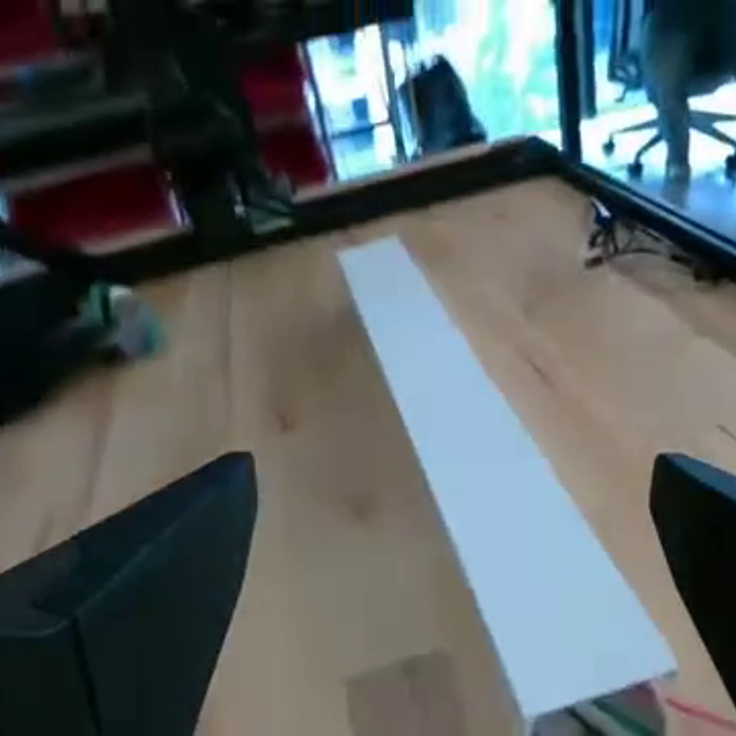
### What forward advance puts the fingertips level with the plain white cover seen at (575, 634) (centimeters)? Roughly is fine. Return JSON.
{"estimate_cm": 8}

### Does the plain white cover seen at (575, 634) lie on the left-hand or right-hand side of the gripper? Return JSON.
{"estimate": "right"}

